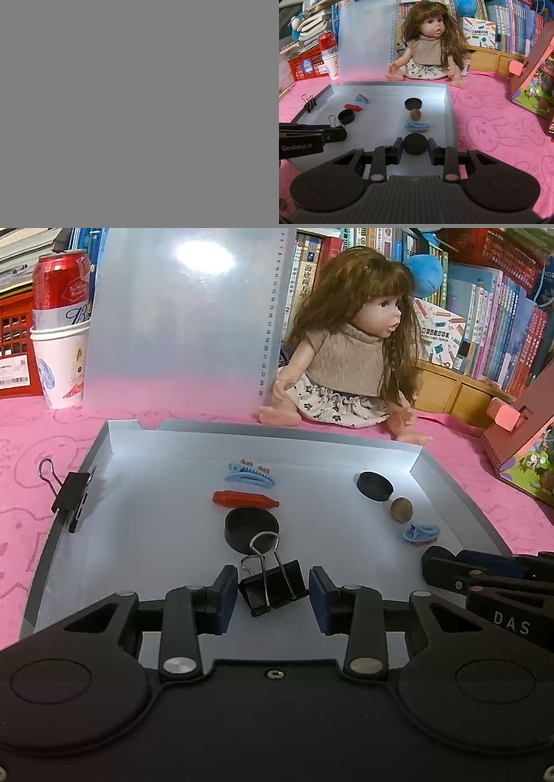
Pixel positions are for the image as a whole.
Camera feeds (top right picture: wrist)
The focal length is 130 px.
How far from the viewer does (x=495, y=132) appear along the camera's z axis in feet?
0.621

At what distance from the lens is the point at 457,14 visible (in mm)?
327

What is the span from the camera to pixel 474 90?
297mm

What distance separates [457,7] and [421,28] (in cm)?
17.4

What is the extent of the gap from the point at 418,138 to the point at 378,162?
4.48 inches

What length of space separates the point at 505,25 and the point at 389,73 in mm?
433

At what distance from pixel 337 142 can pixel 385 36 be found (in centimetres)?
31.4

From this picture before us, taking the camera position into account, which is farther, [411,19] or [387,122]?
[411,19]

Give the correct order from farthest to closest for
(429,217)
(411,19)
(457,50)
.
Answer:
(457,50), (411,19), (429,217)

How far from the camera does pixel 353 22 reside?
1.058 feet

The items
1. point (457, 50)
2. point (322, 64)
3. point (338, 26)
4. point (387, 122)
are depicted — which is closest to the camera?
point (387, 122)

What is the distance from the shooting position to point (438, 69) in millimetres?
340

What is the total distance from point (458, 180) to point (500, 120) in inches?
8.55

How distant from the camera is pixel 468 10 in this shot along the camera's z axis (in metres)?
0.281

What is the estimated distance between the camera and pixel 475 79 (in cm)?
34.9

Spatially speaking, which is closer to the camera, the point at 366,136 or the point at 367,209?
the point at 367,209

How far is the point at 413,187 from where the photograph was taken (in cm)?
4.9

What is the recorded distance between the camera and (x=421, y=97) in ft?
0.875

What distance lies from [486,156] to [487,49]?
398mm

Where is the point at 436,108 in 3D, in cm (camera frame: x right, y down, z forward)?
(4.1, -0.3, 24.0)

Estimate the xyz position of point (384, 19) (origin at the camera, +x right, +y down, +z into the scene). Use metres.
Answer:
(-0.094, -0.276, 0.312)

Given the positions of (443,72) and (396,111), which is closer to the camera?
(396,111)

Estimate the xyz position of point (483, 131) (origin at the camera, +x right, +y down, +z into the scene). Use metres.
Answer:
(0.116, 0.037, 0.193)
